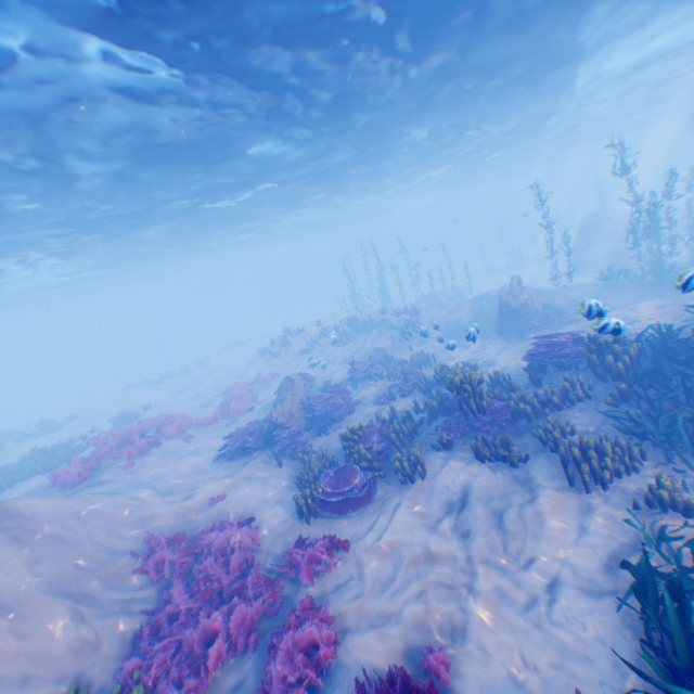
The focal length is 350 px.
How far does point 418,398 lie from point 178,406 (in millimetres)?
17664

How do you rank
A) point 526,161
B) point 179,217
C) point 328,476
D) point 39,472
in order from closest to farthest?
point 328,476 < point 39,472 < point 179,217 < point 526,161

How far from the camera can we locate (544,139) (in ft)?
114

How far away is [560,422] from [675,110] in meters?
51.8

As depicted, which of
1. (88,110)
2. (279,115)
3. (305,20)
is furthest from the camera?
(279,115)

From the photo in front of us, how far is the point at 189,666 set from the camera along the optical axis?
5707 millimetres

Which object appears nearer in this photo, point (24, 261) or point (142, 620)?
point (142, 620)

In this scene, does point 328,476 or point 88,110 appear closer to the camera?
point 328,476

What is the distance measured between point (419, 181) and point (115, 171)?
30518mm

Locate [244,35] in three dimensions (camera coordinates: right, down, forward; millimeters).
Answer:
(-2925, -8900, 9906)

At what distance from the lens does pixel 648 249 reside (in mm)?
18938

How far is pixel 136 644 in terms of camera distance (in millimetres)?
6168

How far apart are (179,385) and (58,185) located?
18.1m

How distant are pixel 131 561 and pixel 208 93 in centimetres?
1433

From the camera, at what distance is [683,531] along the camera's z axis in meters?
5.79

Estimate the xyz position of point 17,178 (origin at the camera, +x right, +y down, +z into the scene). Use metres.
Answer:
(-13.34, -6.83, 14.06)

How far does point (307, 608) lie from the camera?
6047 millimetres

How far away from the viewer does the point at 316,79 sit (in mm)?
13109

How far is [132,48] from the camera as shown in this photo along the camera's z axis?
30.3ft

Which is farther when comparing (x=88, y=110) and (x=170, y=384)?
(x=170, y=384)

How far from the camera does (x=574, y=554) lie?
597cm

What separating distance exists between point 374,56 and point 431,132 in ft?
38.4

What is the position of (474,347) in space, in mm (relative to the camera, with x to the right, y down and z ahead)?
(6701, 29, 18250)
